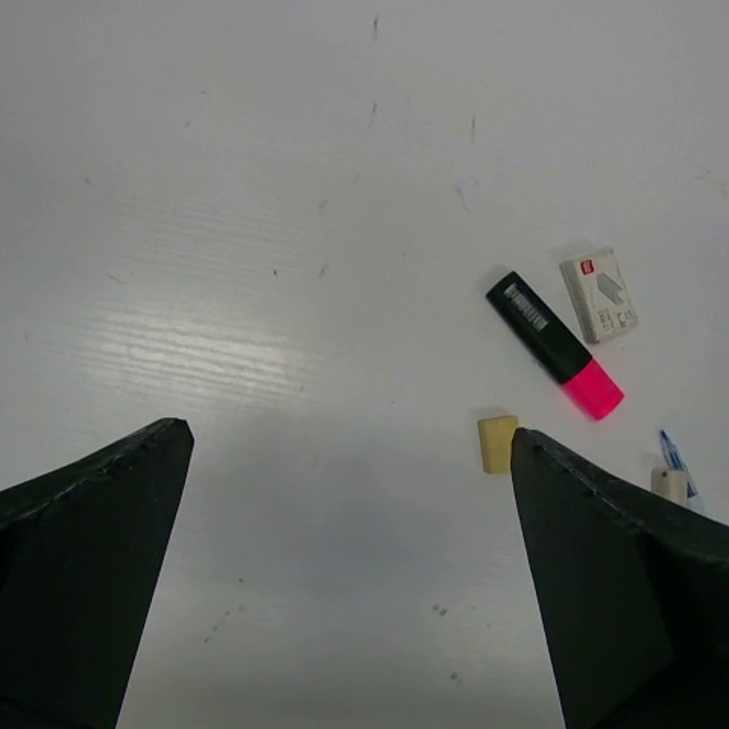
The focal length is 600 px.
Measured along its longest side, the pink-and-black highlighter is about 10.4 cm.
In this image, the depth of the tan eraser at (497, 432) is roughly 35.3 cm.
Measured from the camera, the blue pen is 38.4 cm away.
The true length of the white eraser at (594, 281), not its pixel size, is 5.2 cm.
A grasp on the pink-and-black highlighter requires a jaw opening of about 2.5 cm.
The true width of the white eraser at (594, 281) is 3.3 cm.
